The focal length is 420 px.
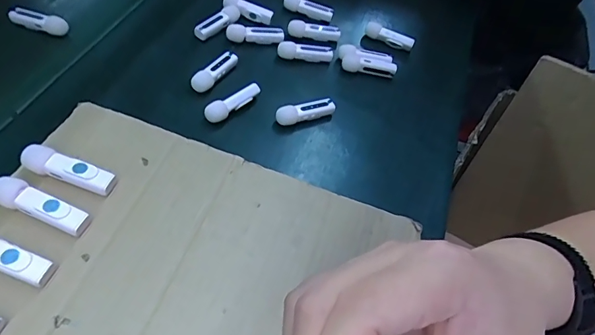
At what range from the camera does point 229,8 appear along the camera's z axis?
0.507 meters

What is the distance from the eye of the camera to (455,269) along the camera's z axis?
0.153 m

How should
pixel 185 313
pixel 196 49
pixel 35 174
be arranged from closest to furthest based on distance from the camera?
pixel 185 313 < pixel 35 174 < pixel 196 49

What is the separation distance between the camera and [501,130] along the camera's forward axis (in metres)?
0.651

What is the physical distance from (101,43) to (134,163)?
219 millimetres

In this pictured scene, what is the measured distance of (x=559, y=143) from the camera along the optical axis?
632 mm

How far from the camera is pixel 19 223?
0.277 meters

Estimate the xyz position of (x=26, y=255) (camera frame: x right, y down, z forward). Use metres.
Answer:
(-0.165, 0.054, 0.256)

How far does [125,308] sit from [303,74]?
0.313 metres

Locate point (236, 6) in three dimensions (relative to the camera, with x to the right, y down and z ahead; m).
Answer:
(-0.074, -0.197, 0.512)

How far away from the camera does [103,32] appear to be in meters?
0.477

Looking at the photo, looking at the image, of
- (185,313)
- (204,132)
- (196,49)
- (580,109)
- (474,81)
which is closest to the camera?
(185,313)

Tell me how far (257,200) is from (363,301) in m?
0.189

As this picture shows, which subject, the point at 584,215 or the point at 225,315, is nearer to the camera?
the point at 225,315

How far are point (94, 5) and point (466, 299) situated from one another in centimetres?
52.0

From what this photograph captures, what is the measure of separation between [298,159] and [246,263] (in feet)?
0.485

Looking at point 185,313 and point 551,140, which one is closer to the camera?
point 185,313

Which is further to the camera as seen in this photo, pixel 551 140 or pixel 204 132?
pixel 551 140

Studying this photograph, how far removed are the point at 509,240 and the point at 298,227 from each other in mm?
143

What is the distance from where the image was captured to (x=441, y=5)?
2.362ft

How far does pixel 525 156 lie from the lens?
0.664 metres

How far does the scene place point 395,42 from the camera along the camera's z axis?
21.20 inches

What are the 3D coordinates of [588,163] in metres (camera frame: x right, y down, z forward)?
(0.435, -0.006, 0.629)
